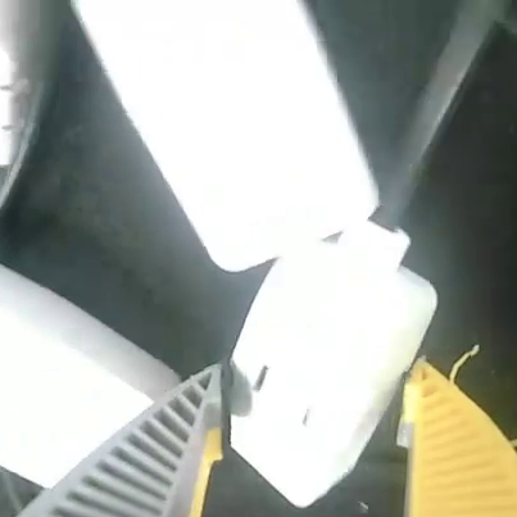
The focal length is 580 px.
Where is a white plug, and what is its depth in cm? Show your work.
Pixel: (339, 317)
Edge pixels: (249, 312), (393, 394)
Size in the image = sqrt((393 - 249)**2 + (394 - 312)**2) = 166 px
Actual size ~ 3.5 cm
Distance = focal length * actual size / size in the image = 580 * 3.5 / 166 = 12.2 cm
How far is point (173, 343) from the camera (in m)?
0.131
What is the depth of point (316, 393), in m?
0.122
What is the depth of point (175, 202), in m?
0.116
